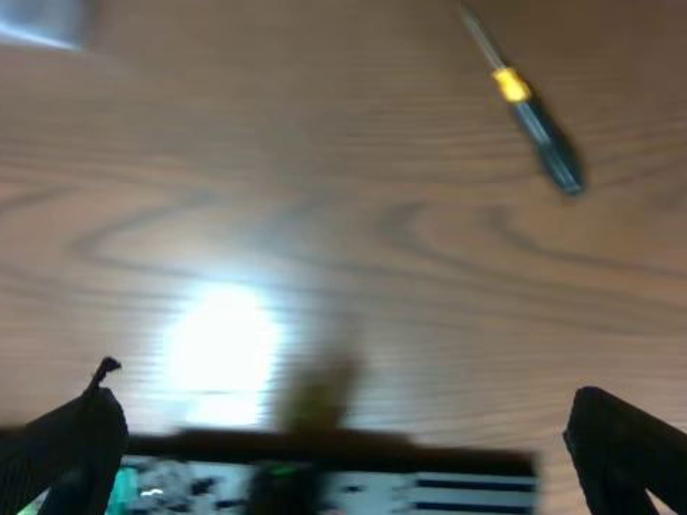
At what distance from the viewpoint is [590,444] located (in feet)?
0.287

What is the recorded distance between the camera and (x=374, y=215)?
0.335m

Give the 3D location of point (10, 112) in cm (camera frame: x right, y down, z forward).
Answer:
(-24.0, -10.5, 33.0)

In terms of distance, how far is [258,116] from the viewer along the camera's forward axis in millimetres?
324

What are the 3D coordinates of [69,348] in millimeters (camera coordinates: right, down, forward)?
(-217, 72, 365)

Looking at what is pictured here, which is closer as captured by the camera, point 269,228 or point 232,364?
point 269,228

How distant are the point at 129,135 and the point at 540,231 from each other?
0.302m

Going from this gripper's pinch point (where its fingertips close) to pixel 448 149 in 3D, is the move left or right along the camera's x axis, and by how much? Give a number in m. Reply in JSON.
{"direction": "right", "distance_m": 0.074}

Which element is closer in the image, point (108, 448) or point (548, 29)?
point (108, 448)

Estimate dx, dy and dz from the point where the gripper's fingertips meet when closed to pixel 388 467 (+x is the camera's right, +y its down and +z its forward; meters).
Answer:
(0.035, 0.127, 0.261)

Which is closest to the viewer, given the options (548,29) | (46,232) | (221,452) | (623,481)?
(623,481)

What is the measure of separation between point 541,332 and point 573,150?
13.3 cm

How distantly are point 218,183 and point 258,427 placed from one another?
19.4 cm

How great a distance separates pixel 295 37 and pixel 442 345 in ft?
0.802

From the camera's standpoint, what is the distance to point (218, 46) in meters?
0.316

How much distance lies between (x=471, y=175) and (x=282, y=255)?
147mm

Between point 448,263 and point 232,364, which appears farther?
point 232,364

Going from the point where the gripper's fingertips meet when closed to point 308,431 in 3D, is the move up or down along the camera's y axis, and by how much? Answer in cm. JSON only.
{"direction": "down", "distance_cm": 10.5}

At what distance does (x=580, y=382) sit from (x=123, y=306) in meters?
0.355

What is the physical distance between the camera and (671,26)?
303 mm

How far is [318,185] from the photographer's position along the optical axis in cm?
33.2

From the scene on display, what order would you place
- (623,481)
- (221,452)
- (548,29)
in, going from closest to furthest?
(623,481) < (548,29) < (221,452)

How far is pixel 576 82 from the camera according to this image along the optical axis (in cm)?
31.1

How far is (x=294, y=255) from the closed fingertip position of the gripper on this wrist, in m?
0.253

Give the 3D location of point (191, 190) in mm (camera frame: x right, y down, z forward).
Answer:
(-111, -48, 336)

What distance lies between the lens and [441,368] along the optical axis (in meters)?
0.356

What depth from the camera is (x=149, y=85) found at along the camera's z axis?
32.3cm
